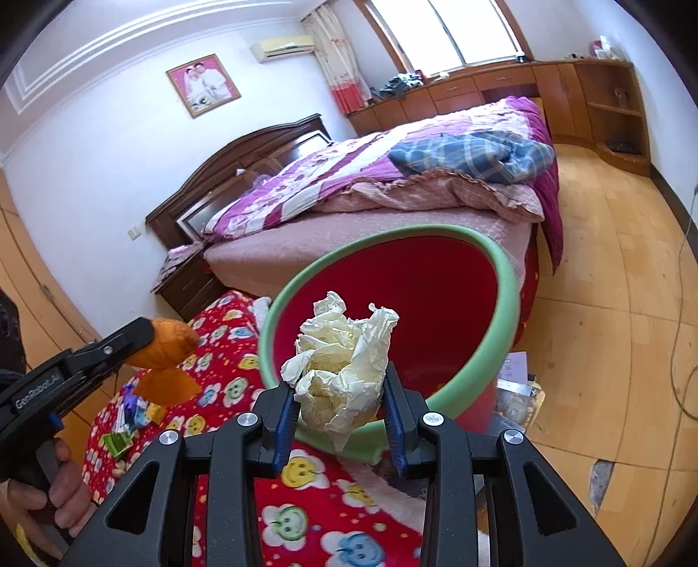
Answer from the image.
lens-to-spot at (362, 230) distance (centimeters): 69
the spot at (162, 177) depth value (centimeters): 168
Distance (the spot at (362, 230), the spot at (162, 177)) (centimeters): 198
